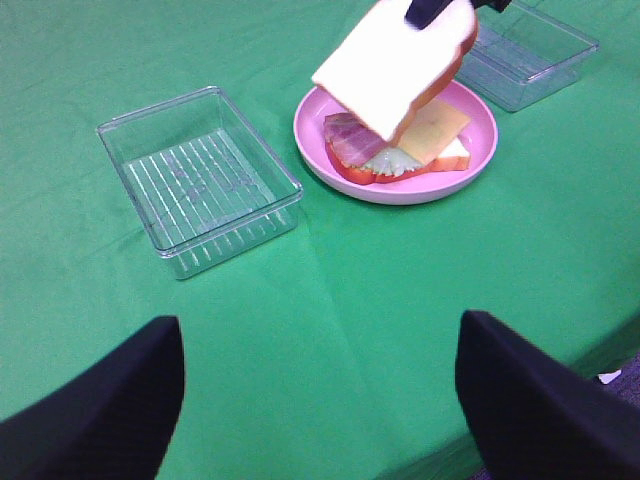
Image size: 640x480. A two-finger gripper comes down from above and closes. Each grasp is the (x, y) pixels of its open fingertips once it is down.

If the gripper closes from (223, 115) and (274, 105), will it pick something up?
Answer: No

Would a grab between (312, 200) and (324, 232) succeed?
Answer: No

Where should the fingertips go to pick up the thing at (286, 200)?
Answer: [[234, 168], [290, 158]]

